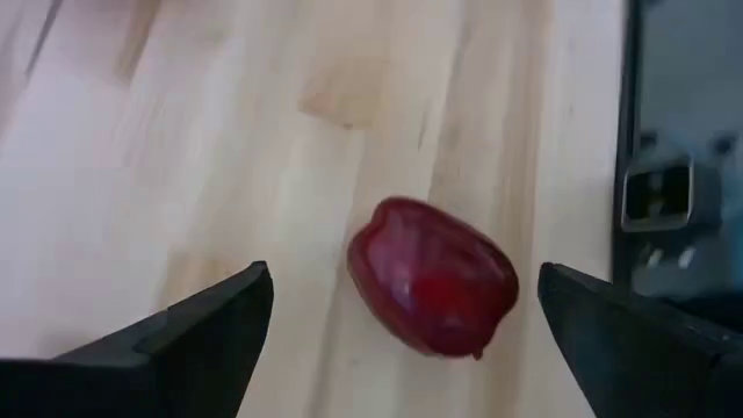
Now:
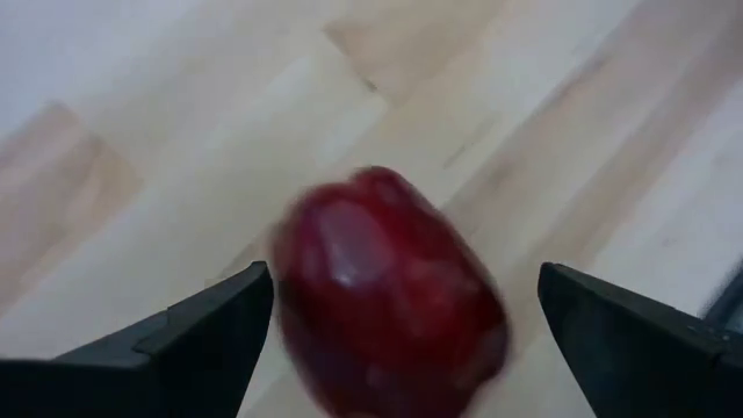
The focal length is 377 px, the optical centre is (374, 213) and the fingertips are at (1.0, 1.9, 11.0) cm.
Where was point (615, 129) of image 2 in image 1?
[501, 66]
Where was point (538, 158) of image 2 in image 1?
[469, 111]
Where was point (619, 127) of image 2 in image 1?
[502, 63]
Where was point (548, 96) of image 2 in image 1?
[451, 66]
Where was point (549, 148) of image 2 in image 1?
[471, 100]
